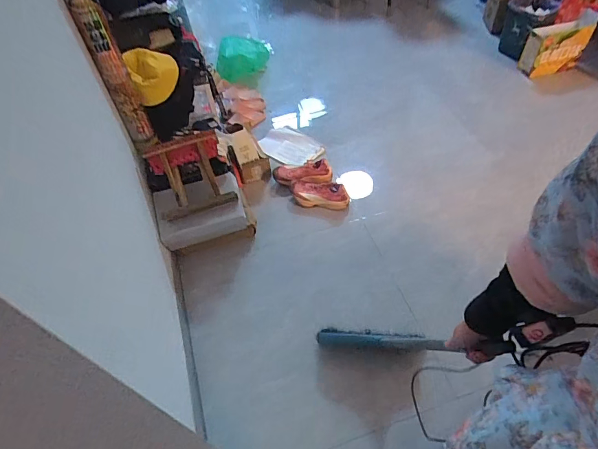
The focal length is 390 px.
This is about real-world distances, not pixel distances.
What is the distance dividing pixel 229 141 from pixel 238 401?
961 millimetres

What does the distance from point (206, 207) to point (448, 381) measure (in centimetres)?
98.9

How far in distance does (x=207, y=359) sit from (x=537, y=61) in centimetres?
205.5

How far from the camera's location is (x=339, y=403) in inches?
48.01

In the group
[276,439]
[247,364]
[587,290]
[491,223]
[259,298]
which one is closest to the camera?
[587,290]

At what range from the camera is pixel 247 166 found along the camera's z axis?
1.71 meters

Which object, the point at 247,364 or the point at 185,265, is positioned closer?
the point at 247,364

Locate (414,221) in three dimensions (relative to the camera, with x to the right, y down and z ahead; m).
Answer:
(0.494, -0.013, 1.643)

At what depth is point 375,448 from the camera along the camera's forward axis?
1.11m

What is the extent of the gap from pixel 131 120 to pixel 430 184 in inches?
49.79

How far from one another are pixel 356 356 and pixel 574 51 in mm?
1942

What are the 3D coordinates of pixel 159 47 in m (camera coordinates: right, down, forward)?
(-0.544, -0.688, 1.579)

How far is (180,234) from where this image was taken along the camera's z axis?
143.9 centimetres

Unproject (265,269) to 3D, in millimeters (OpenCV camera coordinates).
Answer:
(-129, 178, 1513)

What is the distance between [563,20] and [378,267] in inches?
64.36

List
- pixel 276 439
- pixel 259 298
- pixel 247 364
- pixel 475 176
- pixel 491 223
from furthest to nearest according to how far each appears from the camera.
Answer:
1. pixel 475 176
2. pixel 491 223
3. pixel 259 298
4. pixel 247 364
5. pixel 276 439

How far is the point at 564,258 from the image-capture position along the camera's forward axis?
0.29m

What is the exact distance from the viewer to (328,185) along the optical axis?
1680 mm

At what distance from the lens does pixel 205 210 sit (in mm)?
1388

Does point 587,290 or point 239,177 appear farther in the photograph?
point 239,177

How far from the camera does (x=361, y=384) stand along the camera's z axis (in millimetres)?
1262

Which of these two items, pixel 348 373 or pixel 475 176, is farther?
pixel 475 176

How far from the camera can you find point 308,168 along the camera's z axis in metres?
1.74
